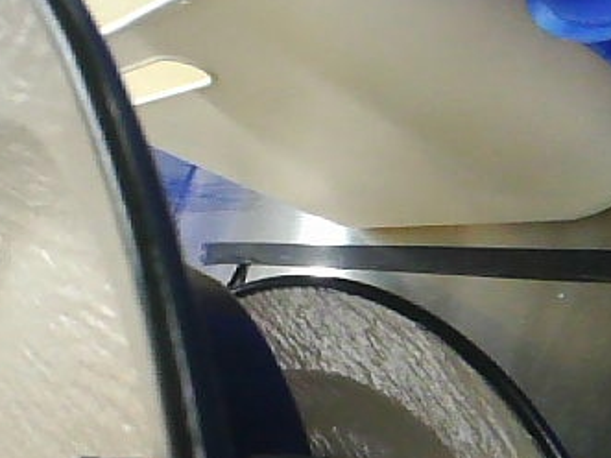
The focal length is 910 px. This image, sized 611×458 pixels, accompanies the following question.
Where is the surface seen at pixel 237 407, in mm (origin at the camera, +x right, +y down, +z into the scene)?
(-9, 25, 125)

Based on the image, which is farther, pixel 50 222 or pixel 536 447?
pixel 536 447

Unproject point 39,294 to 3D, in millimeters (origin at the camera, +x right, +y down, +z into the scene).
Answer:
(-56, 14, 188)

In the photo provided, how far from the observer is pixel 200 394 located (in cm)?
9.6

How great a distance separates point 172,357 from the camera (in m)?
0.097

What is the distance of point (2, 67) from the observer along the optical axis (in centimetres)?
16.3

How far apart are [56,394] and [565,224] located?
0.310m

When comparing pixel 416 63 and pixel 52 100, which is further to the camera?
pixel 416 63

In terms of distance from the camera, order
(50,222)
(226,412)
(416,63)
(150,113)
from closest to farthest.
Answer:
(226,412) → (50,222) → (416,63) → (150,113)

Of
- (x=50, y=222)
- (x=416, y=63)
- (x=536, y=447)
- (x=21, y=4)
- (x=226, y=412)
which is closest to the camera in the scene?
(x=226, y=412)

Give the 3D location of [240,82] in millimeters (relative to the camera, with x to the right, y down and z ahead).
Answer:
(-25, -55, 348)

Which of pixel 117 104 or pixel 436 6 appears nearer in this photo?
pixel 117 104

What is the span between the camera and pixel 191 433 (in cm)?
9.2

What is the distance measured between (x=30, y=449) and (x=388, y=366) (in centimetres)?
14.8

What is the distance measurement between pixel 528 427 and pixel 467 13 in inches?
5.45

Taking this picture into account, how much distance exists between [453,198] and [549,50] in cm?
11.3

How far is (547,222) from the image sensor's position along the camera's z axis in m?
0.448

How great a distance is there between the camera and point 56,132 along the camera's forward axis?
0.542 ft

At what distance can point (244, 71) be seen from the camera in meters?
0.336

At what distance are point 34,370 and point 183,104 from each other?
0.215 m

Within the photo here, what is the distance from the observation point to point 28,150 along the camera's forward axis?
0.176m

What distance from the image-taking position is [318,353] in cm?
33.9

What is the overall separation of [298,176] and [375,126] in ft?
0.305
